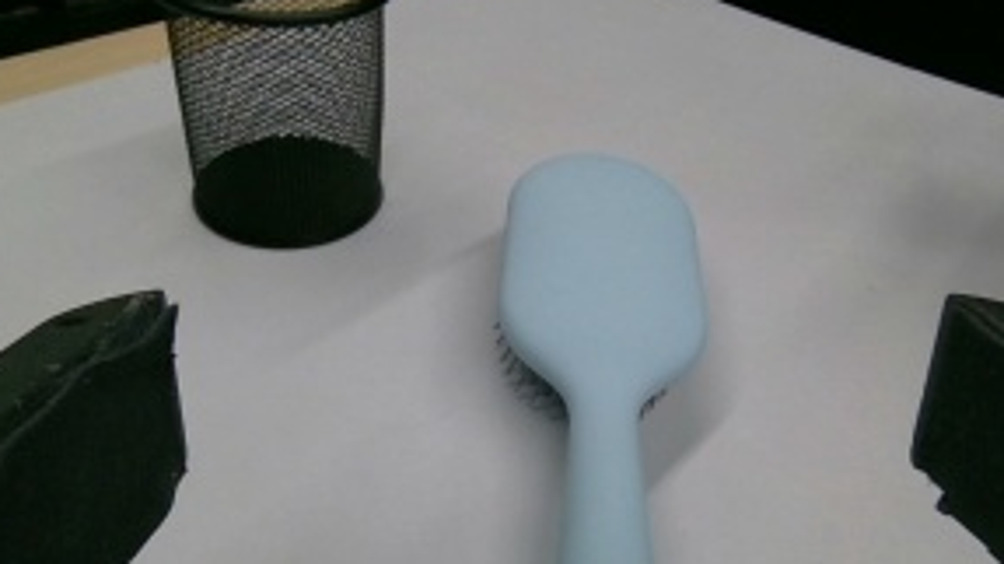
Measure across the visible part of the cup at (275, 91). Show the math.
Actual span ≈ 7.5 cm
Opposite edges: (180, 91), (383, 91)
Span in the image = 383 - 180 = 203 px
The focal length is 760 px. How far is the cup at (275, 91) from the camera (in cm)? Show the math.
Depth = focal length · actual span / span in the image = 760 · 7.5 / 203 = 28.1 cm
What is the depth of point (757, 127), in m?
0.442
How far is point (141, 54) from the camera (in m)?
0.482
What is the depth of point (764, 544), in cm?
23.3
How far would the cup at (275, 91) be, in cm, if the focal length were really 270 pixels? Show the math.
Depth = focal length · actual span / span in the image = 270 · 7.5 / 203 = 10.0 cm
